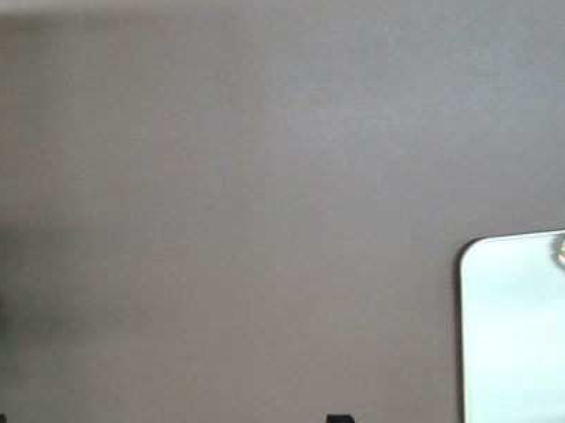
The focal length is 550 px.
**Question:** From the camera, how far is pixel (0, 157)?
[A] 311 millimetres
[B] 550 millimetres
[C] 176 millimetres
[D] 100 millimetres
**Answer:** [B]

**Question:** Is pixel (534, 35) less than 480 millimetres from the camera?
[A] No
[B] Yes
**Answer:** [A]

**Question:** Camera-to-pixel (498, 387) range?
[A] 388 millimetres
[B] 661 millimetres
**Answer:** [B]

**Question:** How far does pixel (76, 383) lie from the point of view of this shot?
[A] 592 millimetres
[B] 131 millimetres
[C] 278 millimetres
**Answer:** [A]

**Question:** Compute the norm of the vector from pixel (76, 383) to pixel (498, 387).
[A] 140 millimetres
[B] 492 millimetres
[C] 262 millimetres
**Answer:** [B]

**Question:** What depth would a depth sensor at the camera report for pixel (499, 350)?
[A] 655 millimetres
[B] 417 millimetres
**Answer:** [A]

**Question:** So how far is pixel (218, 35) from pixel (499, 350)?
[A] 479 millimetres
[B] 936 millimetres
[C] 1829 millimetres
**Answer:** [A]

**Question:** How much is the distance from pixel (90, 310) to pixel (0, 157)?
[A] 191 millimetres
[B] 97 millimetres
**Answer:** [A]

